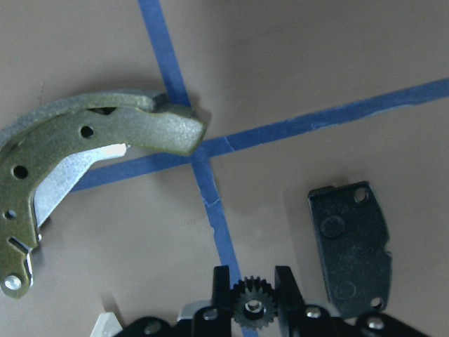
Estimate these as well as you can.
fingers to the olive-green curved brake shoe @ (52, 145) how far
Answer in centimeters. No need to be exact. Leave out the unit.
12
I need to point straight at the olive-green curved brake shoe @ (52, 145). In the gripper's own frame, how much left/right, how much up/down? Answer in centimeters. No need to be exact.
10 left, then 7 up
